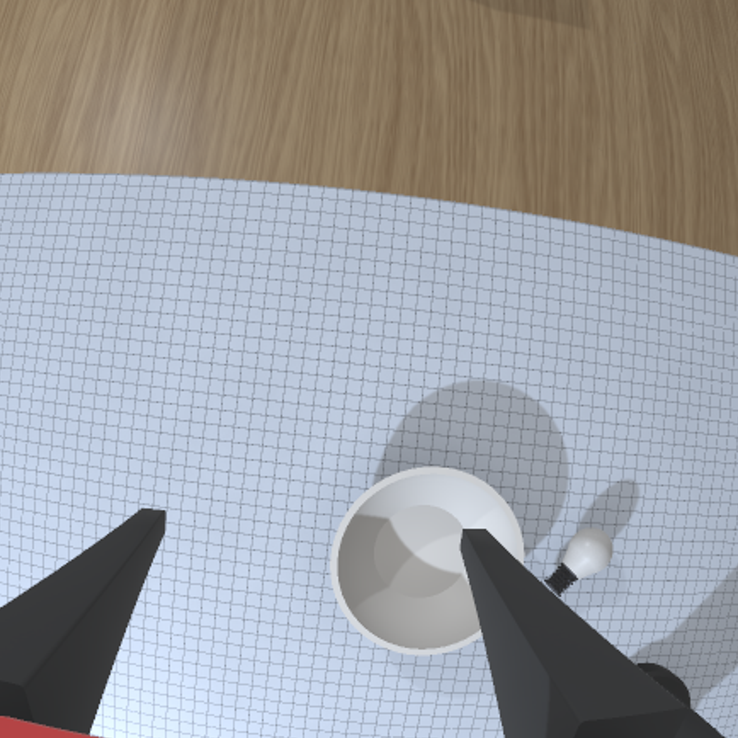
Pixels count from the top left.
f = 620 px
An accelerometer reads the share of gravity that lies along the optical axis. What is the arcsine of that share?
about 85°
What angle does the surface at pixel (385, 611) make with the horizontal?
about 47°
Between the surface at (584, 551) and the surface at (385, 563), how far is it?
about 131 mm
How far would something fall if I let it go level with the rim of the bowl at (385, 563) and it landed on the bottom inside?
about 34 mm
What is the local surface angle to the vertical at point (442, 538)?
about 90°
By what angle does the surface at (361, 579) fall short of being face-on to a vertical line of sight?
about 46°
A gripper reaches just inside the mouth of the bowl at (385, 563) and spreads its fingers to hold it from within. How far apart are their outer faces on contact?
about 111 mm
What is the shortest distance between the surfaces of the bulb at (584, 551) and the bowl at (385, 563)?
about 29 mm
